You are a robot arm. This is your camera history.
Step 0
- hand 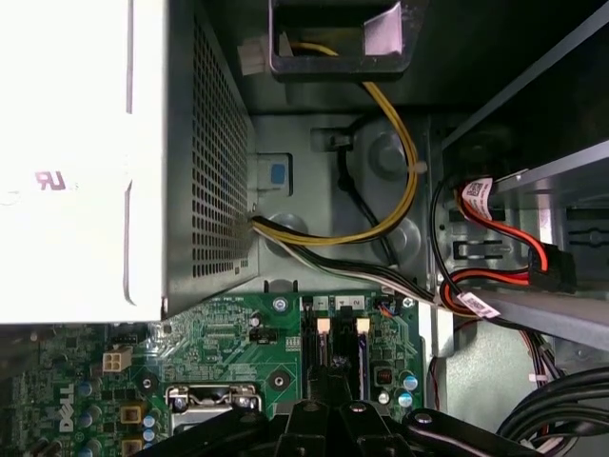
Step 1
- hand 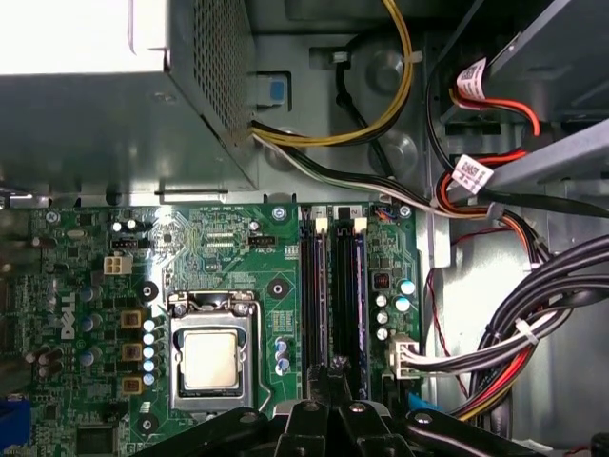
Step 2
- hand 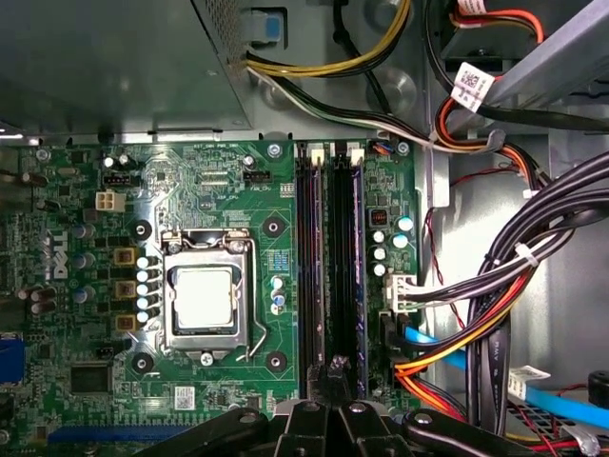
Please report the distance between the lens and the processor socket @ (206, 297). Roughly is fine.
about 0.21 metres
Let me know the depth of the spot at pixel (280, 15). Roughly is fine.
about 0.23 metres
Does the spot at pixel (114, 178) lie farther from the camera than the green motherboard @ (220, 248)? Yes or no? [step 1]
no
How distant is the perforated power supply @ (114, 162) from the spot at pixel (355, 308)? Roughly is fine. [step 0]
about 0.17 metres
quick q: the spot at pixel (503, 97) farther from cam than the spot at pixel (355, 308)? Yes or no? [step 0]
no
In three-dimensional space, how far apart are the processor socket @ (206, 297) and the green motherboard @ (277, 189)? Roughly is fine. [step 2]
about 0.07 metres
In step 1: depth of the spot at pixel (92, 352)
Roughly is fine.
about 0.21 metres
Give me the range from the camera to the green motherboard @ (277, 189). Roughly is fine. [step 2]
about 0.21 metres
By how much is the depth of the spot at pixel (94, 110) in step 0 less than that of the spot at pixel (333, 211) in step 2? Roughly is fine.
0.13 metres
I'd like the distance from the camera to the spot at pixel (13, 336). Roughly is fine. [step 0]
about 0.20 metres
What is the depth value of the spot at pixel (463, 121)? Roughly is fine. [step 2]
about 0.18 metres
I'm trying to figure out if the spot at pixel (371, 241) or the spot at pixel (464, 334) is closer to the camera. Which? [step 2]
the spot at pixel (464, 334)
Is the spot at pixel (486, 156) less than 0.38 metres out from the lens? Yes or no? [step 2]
yes
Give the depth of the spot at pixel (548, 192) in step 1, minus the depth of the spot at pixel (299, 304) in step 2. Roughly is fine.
-0.05 metres
